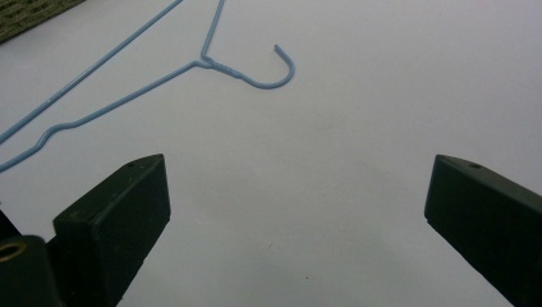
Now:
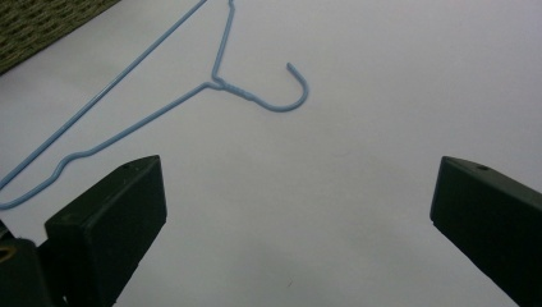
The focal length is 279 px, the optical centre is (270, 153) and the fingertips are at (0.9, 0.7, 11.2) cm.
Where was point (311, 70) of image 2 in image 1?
[297, 52]
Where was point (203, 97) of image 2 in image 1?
[192, 75]
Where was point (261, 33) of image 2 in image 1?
[250, 18]
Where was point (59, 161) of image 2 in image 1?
[44, 132]
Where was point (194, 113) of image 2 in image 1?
[182, 89]
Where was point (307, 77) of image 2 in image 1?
[293, 58]
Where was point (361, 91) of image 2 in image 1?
[345, 71]
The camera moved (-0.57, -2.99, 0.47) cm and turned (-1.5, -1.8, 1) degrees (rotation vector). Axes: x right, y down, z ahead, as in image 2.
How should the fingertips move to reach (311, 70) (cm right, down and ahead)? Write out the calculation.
In image 1: (297, 52)
Lens distortion: small
With the camera's turn undone = (297, 52) rotated by (1.5, 1.8, -1) degrees = (304, 43)
Shift in y = 43 - 70 = -27 px
Pixels from centre = 43 - 153 = -110 px
Depth = (focal length · move down - pixels from centre · move ahead) / shift = (279 · (-2.99) - (-110) · 0.47) / (-27) = (-834.21 - (-51.7)) / (-27) = -782.51 / (-27) = 29.0 cm
Right of the camera = (x - centre x) · depth / focal length = (311 - 270) · 29.0 / 279 = 4.3 cm
Down from the camera = (y - centre y) · depth / focal length = (70 - 153) · 29.0 / 279 = -8.6 cm
Offset = (right, down, depth) - fingertips = (4.3, -8.6, 29.0) - (0.9, 0.7, 11.2) = (3.4, -9.3, 17.8) cm
Between the fingers? no
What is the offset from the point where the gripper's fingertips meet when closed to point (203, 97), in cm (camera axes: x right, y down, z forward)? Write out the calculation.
In image 1: (192, 75)
Lens distortion: small
With the camera's turn undone = (192, 75) rotated by (1.5, 1.8, -1) degrees = (199, 69)
Shift in y = 69 - 97 = -28 px
Pixels from centre = 69 - 153 = -84 px
Depth = (focal length · move down - pixels from centre · move ahead) / shift = (279 · (-2.99) - (-84) · 0.47) / (-28) = (-834.21 - (-39.48)) / (-28) = -794.73 / (-28) = 28.4 cm
Right of the camera = (x - centre x) · depth / focal length = (203 - 270) · 28.4 / 279 = -6.8 cm
Down from the camera = (y - centre y) · depth / focal length = (97 - 153) · 28.4 / 279 = -5.7 cm
Offset = (right, down, depth) - fingertips = (-6.8, -5.7, 28.4) - (0.9, 0.7, 11.2) = (-7.7, -6.4, 17.2) cm
Between the fingers? no
